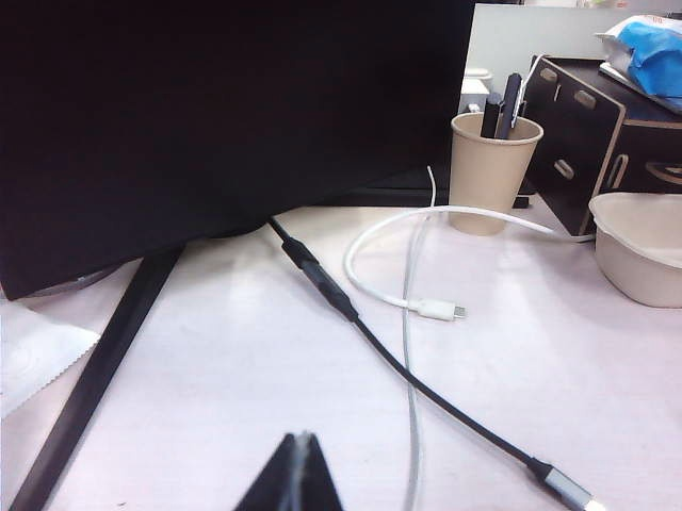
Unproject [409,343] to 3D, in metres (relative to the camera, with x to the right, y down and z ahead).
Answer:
(0.039, 0.057, 0.317)

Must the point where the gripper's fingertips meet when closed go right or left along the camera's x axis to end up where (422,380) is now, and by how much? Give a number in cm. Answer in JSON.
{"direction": "right", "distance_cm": 5.3}

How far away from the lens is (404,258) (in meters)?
0.402

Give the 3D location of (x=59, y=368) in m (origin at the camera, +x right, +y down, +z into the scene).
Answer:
(-0.169, 0.065, 0.283)

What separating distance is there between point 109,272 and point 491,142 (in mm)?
311

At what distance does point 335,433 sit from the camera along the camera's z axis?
0.845 ft

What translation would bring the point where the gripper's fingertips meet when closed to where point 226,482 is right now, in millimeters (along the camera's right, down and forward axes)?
(-50, 71, 138)

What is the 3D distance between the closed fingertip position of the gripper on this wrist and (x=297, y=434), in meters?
0.173

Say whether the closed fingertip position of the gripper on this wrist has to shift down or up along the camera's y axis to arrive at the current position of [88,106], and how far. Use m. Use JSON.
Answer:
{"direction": "up", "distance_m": 0.116}

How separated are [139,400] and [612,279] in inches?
13.44

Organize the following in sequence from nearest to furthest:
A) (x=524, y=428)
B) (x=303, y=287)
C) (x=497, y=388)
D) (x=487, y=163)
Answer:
(x=524, y=428), (x=497, y=388), (x=303, y=287), (x=487, y=163)

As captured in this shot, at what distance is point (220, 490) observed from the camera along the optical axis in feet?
0.754

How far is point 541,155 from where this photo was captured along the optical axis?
507 mm

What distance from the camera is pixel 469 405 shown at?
27.7 cm

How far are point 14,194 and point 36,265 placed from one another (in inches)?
1.82

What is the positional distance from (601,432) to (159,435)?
236 mm

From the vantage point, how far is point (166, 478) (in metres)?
0.234

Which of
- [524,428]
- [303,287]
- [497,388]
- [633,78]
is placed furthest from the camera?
[633,78]

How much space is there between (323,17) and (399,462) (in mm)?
267

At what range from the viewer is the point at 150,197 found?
300 millimetres

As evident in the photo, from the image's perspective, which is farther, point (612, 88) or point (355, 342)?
point (612, 88)

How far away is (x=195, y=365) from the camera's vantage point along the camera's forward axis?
29.5 cm

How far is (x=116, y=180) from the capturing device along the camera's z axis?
0.281 meters

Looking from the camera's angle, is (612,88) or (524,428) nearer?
(524,428)

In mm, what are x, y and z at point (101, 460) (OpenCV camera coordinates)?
(-123, 101, 240)

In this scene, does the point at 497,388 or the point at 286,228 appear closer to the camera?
the point at 497,388

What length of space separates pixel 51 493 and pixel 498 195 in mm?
366
